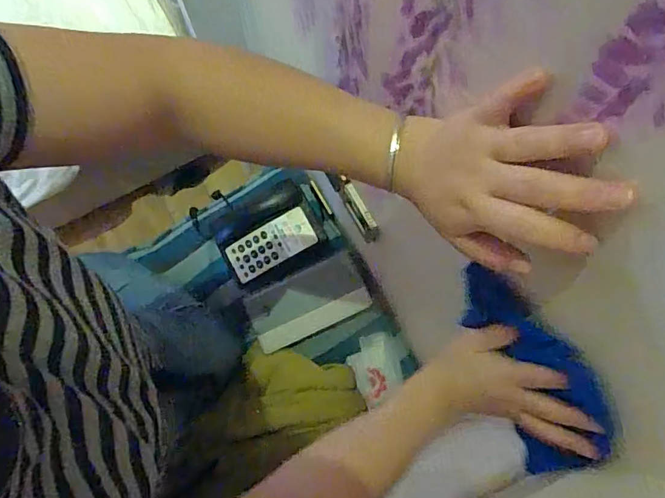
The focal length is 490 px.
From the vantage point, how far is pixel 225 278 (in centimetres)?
98.4

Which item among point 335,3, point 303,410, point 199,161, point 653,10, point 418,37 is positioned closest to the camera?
point 653,10

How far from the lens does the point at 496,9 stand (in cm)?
26.9

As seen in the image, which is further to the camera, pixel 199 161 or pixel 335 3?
pixel 199 161

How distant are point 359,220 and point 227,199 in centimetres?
36.5

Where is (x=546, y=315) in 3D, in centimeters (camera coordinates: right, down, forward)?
(16.8, 5.3, 38.5)

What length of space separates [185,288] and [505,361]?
0.71 meters

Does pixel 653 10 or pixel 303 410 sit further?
pixel 303 410

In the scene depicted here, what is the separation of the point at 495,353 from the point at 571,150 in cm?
24.1

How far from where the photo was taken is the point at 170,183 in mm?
1445

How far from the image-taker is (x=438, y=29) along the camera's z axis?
0.33m

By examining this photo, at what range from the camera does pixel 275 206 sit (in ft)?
3.23

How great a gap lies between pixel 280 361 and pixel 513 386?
0.57 meters

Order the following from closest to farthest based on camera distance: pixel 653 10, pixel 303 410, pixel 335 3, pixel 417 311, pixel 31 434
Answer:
pixel 653 10 < pixel 31 434 < pixel 335 3 < pixel 303 410 < pixel 417 311

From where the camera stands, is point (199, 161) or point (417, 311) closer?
point (417, 311)

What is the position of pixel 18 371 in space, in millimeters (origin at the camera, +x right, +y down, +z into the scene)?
(-162, 63, 246)

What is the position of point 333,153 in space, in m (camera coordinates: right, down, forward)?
(0.000, -0.074, 0.379)

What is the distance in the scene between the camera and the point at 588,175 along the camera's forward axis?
250 mm

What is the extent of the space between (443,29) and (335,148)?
110mm

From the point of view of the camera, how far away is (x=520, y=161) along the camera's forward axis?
0.914 ft

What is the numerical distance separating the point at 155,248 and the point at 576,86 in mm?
928

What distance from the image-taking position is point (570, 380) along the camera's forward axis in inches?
14.92

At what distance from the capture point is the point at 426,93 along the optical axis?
1.243 feet
